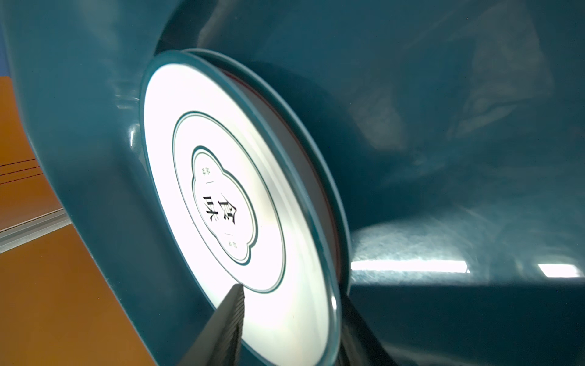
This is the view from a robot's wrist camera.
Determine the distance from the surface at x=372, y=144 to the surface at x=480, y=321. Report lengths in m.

About 0.085 metres

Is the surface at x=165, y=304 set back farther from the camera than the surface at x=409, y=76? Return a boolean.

True

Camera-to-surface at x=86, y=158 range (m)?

About 0.177 metres

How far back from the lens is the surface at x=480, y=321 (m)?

About 0.088 metres

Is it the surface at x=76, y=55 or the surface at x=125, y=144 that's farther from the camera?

The surface at x=125, y=144

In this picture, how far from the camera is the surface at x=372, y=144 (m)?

About 0.087 metres

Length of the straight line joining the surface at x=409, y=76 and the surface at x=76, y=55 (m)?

About 0.163 metres

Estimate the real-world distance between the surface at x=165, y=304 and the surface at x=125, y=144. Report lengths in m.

About 0.149 metres

